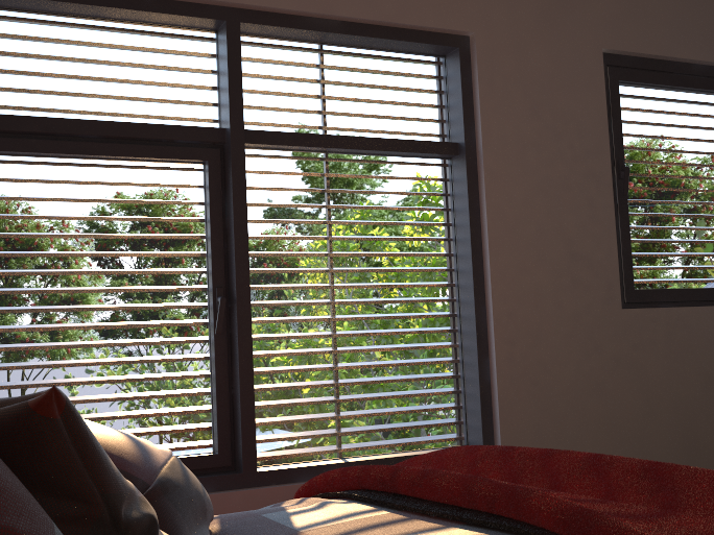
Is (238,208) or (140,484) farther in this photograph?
(238,208)

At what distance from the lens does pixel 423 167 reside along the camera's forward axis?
4.24 meters

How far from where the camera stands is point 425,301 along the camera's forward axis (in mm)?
4170

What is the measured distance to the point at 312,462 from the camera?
3.85m

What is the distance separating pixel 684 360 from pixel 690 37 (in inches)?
66.5

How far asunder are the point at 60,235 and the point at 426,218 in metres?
1.59

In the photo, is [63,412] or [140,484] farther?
[140,484]

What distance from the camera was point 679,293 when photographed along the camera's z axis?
463cm

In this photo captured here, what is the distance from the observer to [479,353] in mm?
4114

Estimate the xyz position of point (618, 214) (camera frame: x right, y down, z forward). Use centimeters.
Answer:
(129, -26, 453)

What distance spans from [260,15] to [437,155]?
1017 mm

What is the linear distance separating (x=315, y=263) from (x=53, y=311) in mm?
1082

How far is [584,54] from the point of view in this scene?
14.7ft

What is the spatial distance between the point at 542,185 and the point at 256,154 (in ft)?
4.42

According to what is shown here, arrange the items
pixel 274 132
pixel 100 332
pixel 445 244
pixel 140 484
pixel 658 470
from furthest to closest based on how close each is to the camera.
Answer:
pixel 445 244
pixel 274 132
pixel 100 332
pixel 658 470
pixel 140 484

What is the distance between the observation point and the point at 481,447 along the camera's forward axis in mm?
2542

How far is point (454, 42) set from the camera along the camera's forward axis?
13.9 ft

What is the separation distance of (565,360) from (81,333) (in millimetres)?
2129

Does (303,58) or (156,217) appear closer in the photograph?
(156,217)

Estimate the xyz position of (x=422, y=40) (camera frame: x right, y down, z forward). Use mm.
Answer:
(295, -1026, 4162)

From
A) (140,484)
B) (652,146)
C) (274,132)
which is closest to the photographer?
(140,484)

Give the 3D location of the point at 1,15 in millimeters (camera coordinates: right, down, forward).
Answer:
(-1347, -958, 3552)

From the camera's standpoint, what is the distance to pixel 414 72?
4276 millimetres
